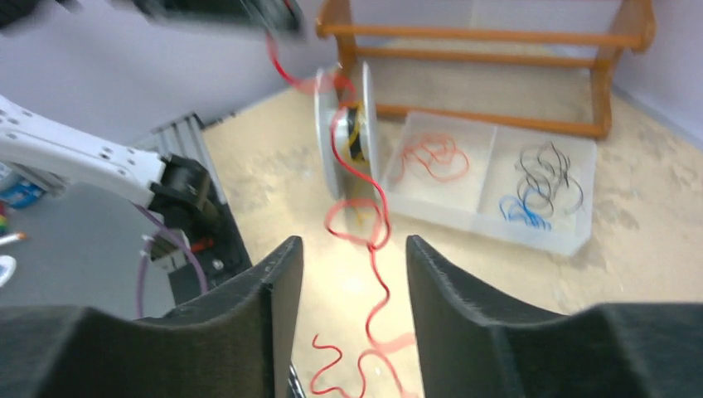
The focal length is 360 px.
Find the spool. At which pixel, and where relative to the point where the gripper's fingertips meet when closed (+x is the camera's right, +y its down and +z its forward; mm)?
(325, 133), offset (-43, -113, 340)

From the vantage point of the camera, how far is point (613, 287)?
47.5cm

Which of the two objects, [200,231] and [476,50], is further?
[476,50]

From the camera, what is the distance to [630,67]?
2.066 ft

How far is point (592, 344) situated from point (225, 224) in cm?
62.3

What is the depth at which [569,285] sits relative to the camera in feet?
1.59

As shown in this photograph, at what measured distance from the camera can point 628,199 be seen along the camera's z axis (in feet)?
1.76

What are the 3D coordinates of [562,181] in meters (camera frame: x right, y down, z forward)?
(0.319, -0.037, 0.559)

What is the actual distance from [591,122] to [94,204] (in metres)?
0.92

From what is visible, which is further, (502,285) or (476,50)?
(476,50)

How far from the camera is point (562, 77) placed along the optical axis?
0.68 meters

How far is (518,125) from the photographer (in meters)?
0.61

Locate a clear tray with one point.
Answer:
(464,218)

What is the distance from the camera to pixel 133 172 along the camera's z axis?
1.521ft

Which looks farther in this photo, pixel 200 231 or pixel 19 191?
pixel 19 191

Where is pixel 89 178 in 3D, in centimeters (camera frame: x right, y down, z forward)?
(-33.8, -3.3, 44.9)

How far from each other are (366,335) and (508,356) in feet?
1.53

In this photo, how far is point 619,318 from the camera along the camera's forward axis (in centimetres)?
3.3

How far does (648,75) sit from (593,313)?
2.554ft
